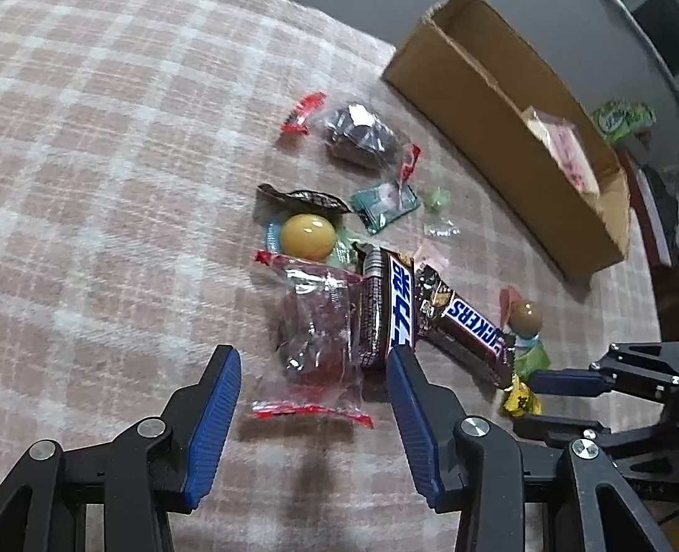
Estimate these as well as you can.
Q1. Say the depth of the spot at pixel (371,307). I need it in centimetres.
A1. 18.1 centimetres.

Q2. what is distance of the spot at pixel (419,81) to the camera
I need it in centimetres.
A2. 25.2 centimetres.

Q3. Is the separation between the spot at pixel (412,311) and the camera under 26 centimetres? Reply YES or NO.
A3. YES.

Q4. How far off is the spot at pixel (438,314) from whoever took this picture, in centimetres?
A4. 20.5 centimetres.

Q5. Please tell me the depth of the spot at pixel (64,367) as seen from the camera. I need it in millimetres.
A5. 124 millimetres.

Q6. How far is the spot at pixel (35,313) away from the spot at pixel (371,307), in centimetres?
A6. 15.3 centimetres.

